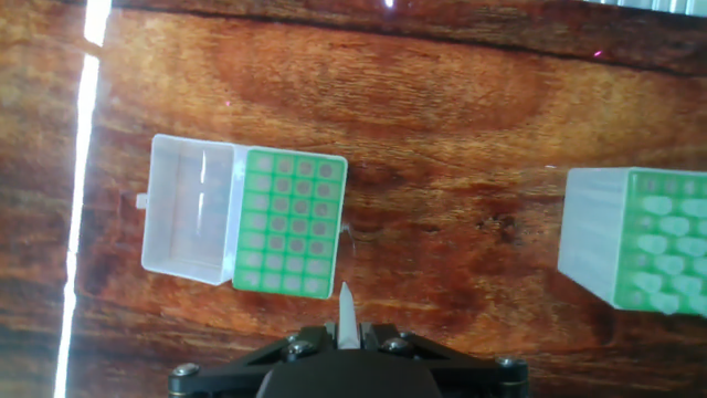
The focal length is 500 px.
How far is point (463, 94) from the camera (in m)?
0.56
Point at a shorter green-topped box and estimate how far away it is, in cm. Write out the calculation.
Location: (295, 180)
Edges: (281, 294), (297, 152)
Size in the image = sqrt((297 - 281)^2 + (294 - 152)^2) = 143 px
True size ≈ 12.2 cm
Distance = focal length * true size / size in the image = 500 * 12.2 / 143 = 42.7 cm
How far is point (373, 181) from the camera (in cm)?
56.0
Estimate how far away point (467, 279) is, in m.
0.57
